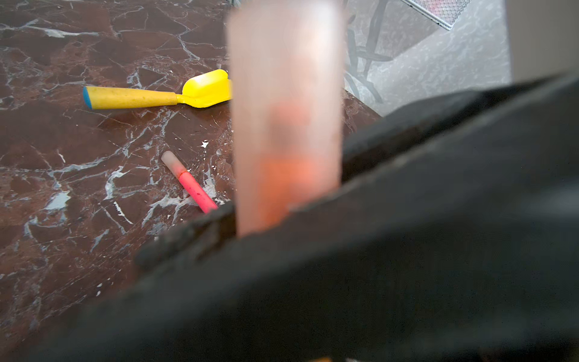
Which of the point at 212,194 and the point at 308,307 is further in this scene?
the point at 212,194

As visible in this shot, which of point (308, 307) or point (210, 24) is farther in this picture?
point (210, 24)

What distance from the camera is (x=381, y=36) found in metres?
0.511

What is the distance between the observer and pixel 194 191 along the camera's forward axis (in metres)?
0.241

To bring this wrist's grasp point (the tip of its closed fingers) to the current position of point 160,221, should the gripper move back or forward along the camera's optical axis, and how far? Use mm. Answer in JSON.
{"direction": "forward", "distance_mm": 129}

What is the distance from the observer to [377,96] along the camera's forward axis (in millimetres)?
582

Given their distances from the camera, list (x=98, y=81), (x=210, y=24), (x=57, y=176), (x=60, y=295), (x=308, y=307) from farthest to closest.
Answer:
1. (x=210, y=24)
2. (x=98, y=81)
3. (x=57, y=176)
4. (x=60, y=295)
5. (x=308, y=307)

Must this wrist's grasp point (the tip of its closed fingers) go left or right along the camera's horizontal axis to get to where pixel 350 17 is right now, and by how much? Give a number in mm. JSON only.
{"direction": "right", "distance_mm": 162}

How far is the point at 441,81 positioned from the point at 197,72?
554 millimetres

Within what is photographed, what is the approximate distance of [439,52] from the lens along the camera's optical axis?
46.8 centimetres

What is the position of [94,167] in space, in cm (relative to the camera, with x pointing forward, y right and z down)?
(23.1, -22.0, -1.4)

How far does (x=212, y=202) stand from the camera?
9.51 inches

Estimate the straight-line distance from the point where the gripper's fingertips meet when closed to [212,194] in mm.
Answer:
195

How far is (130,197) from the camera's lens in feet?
0.743

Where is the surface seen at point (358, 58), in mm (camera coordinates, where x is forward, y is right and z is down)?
(562, 193, -314)

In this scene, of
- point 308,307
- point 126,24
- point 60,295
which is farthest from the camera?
point 126,24

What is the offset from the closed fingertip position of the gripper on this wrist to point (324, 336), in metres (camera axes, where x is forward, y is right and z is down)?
(-0.065, 0.006, -0.030)

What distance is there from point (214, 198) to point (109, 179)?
0.114m

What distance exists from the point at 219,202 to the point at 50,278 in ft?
0.496

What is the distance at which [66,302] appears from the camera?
167 mm

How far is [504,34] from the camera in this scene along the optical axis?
403 mm

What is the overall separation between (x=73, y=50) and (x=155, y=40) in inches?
5.04

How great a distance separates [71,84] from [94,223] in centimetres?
21.0

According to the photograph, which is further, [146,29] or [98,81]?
[146,29]

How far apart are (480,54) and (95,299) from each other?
721 mm

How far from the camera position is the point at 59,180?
0.212 meters

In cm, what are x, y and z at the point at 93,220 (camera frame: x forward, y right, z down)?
(20.3, -19.5, 3.8)
